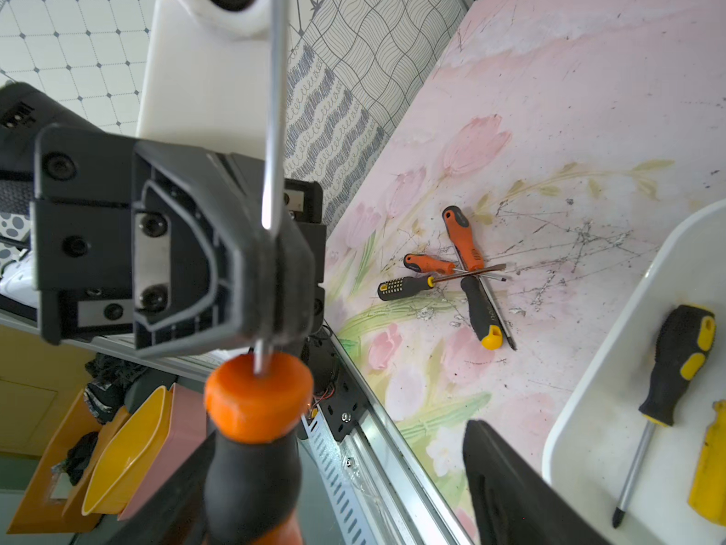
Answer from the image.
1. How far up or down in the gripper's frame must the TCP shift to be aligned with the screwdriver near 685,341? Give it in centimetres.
Down by 5.6cm
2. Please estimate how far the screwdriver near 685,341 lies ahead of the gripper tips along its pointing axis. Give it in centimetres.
11.1cm
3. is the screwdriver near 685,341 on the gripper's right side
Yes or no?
Yes
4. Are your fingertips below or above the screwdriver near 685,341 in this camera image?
Below
